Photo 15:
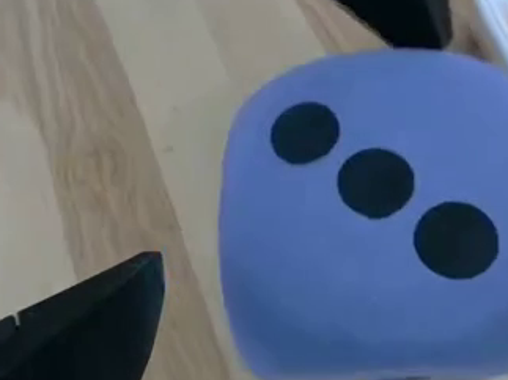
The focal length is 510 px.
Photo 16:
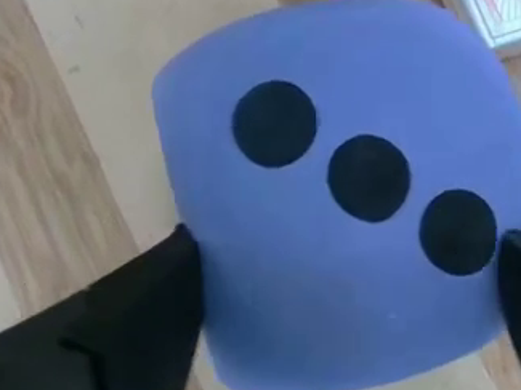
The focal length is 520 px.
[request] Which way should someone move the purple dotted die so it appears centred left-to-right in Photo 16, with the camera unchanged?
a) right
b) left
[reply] b)
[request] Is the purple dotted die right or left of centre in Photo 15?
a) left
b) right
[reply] b)
